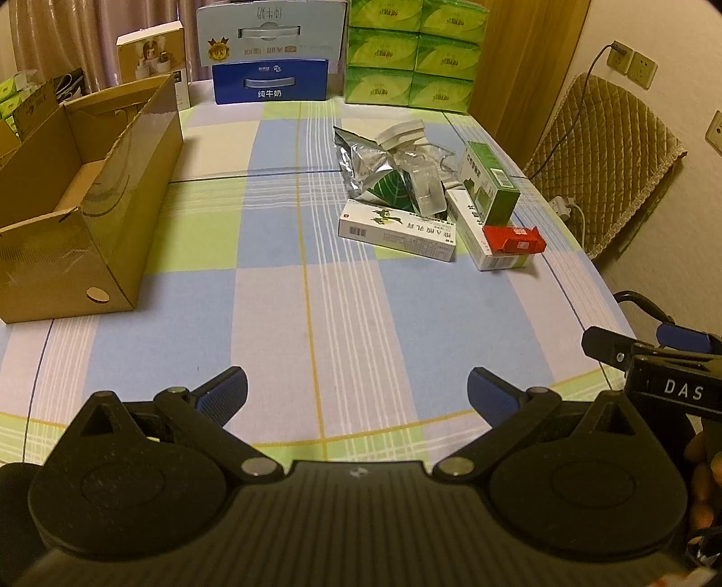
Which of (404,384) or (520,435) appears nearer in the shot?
(520,435)

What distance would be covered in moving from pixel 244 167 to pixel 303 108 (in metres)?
0.224

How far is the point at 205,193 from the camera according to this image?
0.392m

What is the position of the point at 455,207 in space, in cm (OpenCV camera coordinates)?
(11.8, -9.8, 39.1)

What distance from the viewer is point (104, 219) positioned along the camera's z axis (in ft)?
0.704

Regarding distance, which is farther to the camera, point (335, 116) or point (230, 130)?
point (335, 116)

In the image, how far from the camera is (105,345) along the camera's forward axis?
0.248 meters

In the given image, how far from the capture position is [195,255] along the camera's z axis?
12.89 inches

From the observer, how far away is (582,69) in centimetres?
69.8

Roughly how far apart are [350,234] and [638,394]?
305 mm

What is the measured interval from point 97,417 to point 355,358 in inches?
8.82

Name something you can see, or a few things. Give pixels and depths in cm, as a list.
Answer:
- open cardboard box [118,217]: 23.9 cm
- red packet [515,239]: 32.3 cm
- checked tablecloth [289,316]: 29.6 cm
- white medicine box [397,230]: 34.4 cm
- green box [490,185]: 34.0 cm
- silver foil pouch [366,167]: 40.4 cm

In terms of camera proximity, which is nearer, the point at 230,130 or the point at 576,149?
the point at 230,130

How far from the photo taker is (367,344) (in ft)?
0.945

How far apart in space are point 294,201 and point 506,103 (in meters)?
0.844

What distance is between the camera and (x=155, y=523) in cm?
3.8

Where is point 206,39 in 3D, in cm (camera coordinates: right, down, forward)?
(-27.8, -45.4, 44.3)

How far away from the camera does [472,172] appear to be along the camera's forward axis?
38.5 cm
